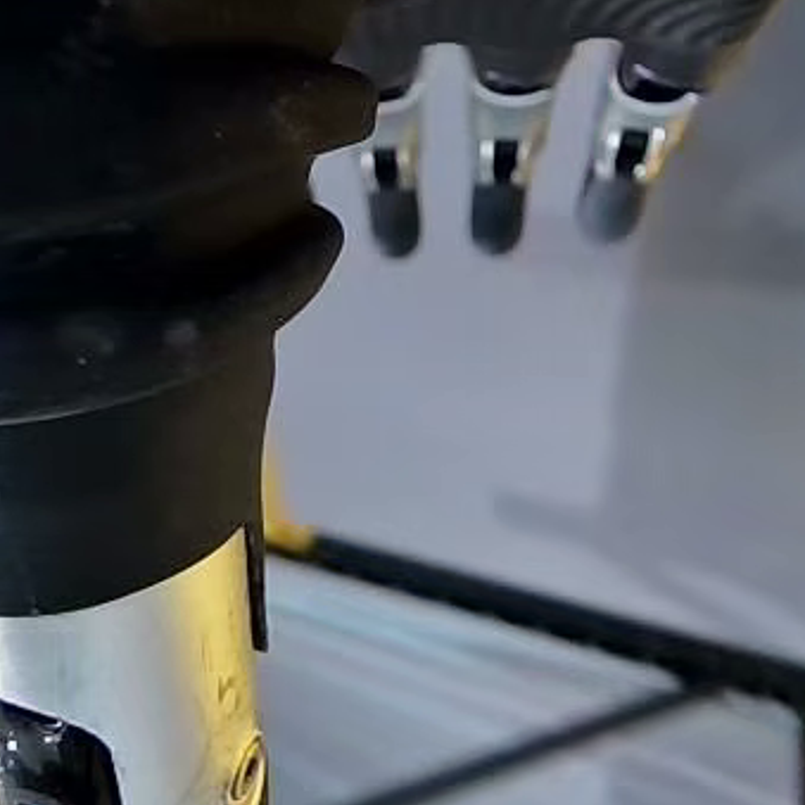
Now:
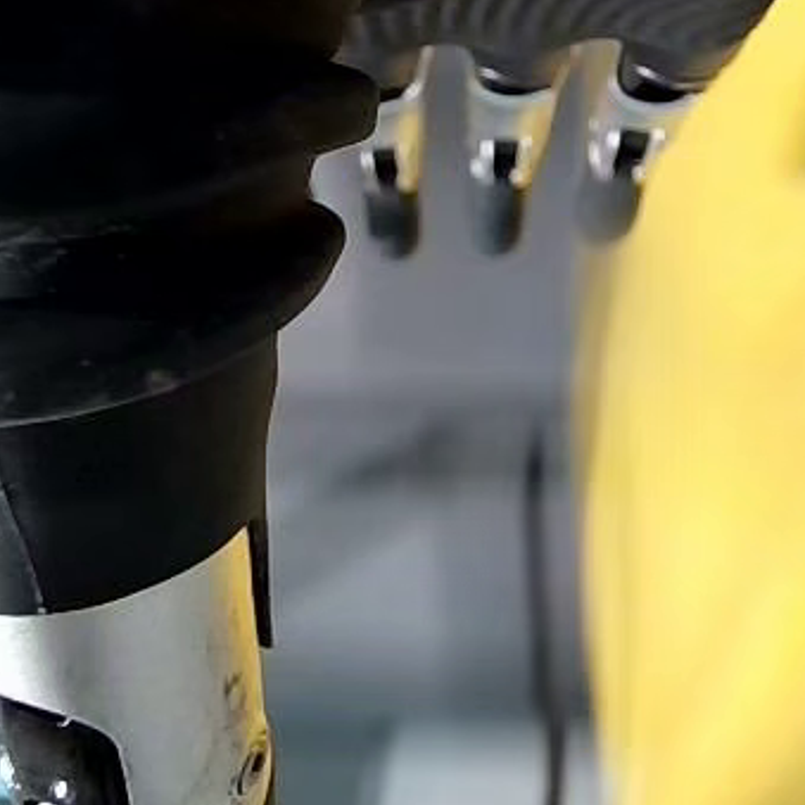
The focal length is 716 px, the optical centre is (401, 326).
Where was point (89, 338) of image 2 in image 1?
on the gripper
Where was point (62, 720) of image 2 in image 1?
on the gripper
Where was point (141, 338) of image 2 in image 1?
on the gripper
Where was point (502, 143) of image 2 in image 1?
on the gripper
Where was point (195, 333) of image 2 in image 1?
on the gripper
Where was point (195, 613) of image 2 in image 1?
on the gripper
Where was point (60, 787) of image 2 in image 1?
on the gripper
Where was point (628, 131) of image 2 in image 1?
on the gripper
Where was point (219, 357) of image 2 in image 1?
on the gripper
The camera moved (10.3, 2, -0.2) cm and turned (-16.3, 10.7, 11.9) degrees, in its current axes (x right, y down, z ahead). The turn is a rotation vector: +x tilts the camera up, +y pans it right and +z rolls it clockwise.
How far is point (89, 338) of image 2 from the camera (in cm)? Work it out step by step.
Same point in image 1: it moves with the camera, so can't triangulate
Estimated depth: about 4.9 cm
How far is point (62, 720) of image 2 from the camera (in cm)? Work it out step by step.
Same point in image 1: it moves with the camera, so can't triangulate
Estimated depth: about 6.4 cm
